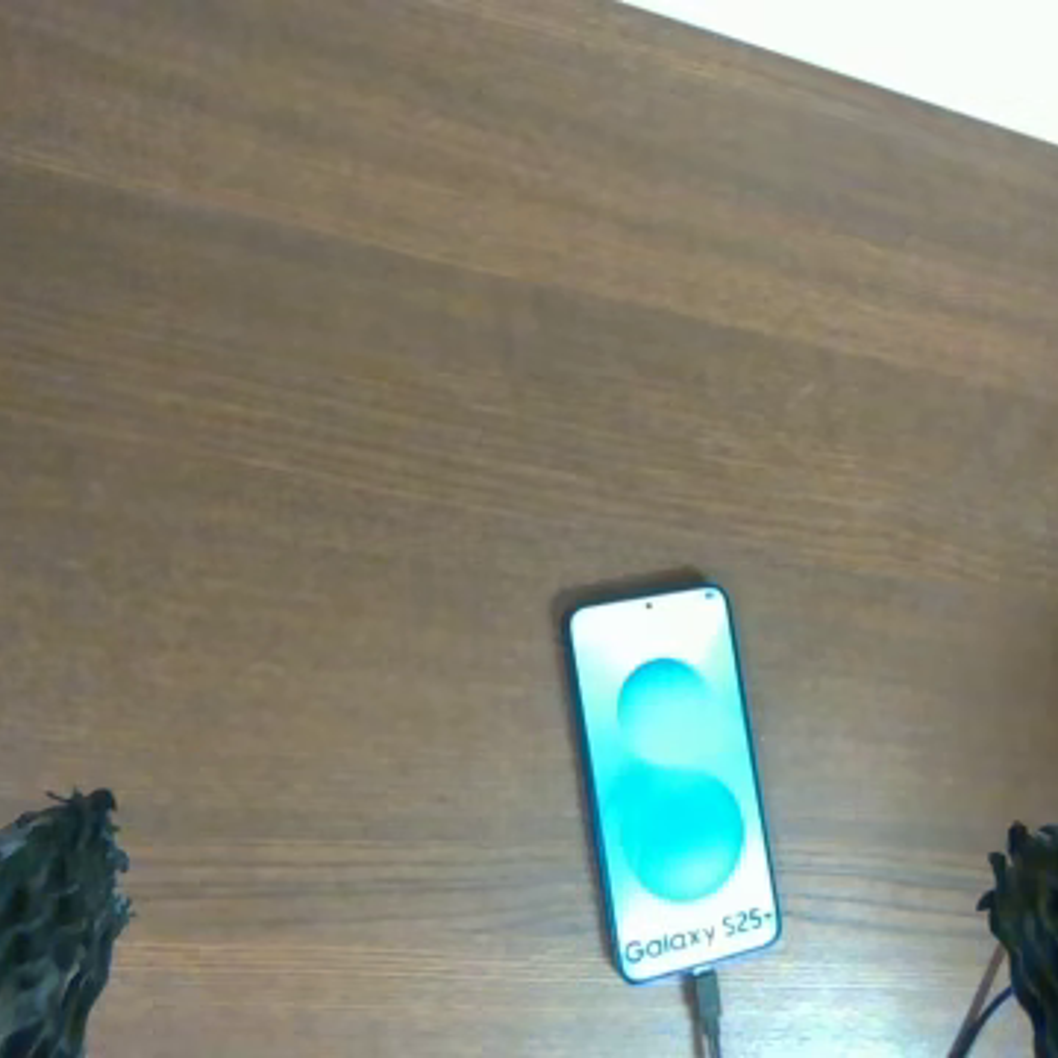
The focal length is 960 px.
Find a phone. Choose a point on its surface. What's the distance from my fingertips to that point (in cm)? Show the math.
Where the fingertips would meet: at (568, 868), depth ≈ 9.5 cm
Phone: at (677, 809), depth ≈ 40.4 cm
Forward = object depth − fingertip depth = 40.4 − 9.5 = 30.9 cm
Right of the fingertips ≈ 4.3 cm
Down from the fingertips ≈ 8.4 cm
Total distance = √(forward² + right² + down²) = √(30.9² + 4.3² + 8.4²) = 32.3 cm
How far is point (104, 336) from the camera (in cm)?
36.5
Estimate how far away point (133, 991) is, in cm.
34.2
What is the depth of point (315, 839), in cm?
36.7
